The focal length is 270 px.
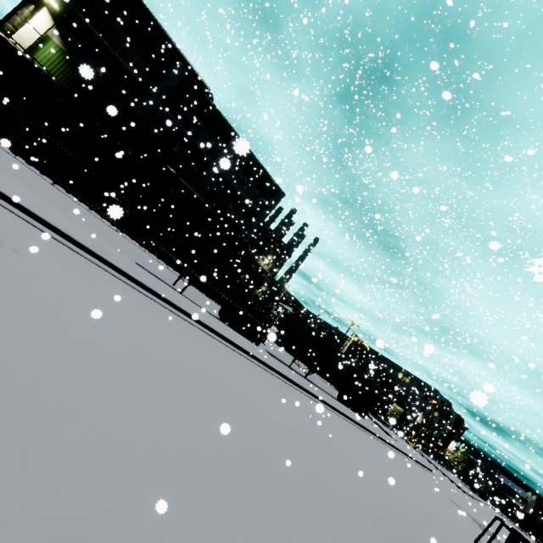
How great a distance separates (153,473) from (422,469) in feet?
111

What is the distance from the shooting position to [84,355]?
4.54 metres

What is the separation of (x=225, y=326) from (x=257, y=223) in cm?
2014

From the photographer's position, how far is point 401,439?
1853 inches

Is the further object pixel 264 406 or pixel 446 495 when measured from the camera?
pixel 446 495

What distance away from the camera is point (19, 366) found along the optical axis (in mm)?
3396

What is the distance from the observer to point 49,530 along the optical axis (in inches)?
86.9

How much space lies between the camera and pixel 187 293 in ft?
64.1

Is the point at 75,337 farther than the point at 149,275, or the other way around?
the point at 149,275

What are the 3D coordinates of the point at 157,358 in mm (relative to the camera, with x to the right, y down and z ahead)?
(-2683, 2044, 6383)

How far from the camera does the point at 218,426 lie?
5.65m

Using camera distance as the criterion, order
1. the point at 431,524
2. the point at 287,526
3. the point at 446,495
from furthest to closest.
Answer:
the point at 446,495 → the point at 431,524 → the point at 287,526

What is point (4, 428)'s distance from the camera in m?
2.64

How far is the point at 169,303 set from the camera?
11266 mm

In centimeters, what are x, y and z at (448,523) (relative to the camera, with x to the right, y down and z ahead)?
(886, 1264, 1359)

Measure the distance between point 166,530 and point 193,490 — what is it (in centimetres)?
77

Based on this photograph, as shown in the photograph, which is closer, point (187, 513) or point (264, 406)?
point (187, 513)

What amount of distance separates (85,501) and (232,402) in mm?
4979

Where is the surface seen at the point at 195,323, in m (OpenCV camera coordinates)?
(-3.31, 2.28, 11.84)

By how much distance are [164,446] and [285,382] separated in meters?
12.1

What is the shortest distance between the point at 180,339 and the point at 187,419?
4.01 meters

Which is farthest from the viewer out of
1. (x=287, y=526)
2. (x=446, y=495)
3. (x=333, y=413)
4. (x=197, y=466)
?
(x=446, y=495)

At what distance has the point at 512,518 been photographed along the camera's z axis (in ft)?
259
